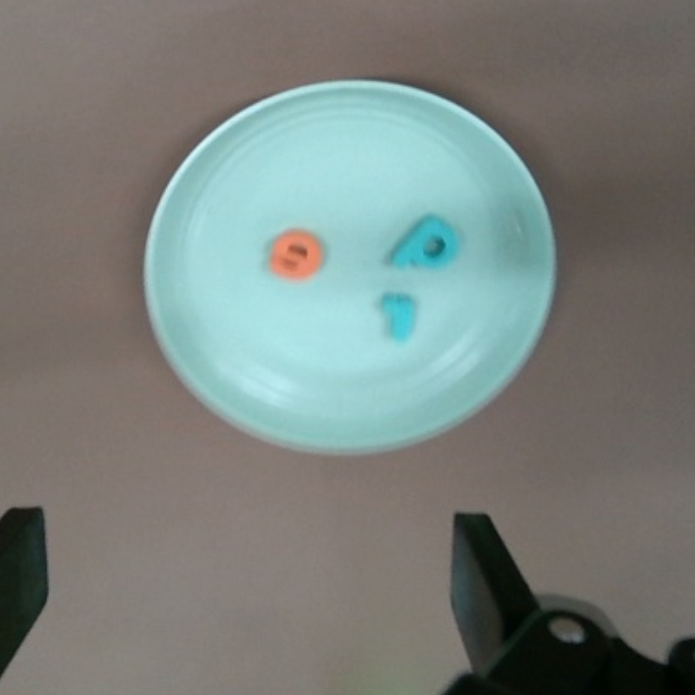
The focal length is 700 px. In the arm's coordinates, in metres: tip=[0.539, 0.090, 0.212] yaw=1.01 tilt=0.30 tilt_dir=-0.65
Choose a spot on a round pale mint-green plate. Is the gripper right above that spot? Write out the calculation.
Round pale mint-green plate: at (346, 162)
Going straight down, the gripper lands at: (287, 228)
Error right in the picture ≈ 0.029 m
Error up in the picture ≈ 0.033 m
Picture right, in the arm's axes = (cos(yaw), sin(yaw)) = (cos(1.01), sin(1.01)) = (0.532, 0.847)
Picture up, in the arm's axes = (-sin(yaw), cos(yaw)) = (-0.847, 0.532)
Move = error right × picture right + error up × picture up = 0.029 × (0.532, 0.847) + 0.033 × (-0.847, 0.532) = (-0.013, 0.042) m
Target = tip + move = (0.539, 0.090) + (-0.013, 0.042) = (0.526, 0.132) m
Length of the move = √((-0.013)² + 0.042²) = 0.044 m
Lined up (within 0.02 m)? 0.044 ≥ 0.02, so no
